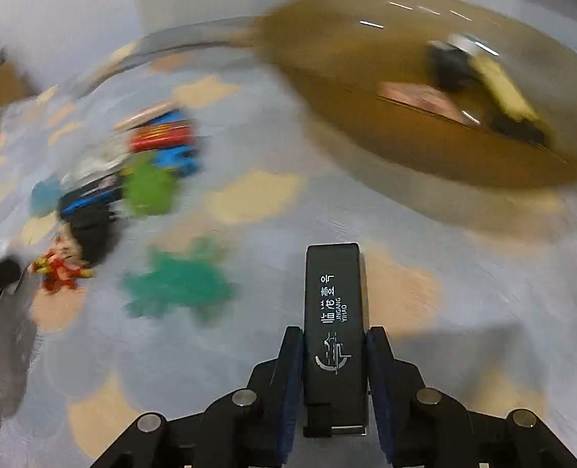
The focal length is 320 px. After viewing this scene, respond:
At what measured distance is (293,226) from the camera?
0.530 ft

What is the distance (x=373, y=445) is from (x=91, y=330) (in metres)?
0.153

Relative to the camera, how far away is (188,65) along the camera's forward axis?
0.921 ft

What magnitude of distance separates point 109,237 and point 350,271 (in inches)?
5.90

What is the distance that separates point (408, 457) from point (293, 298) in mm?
90

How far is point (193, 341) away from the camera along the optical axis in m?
0.136

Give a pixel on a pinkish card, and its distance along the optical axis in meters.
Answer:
(424,98), 0.190 meters

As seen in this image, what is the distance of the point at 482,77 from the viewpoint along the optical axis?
0.211m

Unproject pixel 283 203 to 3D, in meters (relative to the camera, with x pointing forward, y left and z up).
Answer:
(0.171, 0.003, 0.017)

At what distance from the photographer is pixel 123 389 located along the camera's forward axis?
0.126m

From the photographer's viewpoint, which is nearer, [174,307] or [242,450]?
[242,450]

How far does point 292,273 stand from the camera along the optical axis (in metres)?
0.147

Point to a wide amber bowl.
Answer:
(343, 118)

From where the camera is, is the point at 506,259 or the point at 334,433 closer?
the point at 334,433

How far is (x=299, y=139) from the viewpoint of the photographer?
0.651 feet

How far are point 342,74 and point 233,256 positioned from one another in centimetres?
16.6

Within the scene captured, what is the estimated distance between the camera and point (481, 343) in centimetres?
11.3

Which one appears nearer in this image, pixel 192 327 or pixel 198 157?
pixel 192 327

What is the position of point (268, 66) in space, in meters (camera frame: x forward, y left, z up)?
(0.261, 0.022, 0.153)
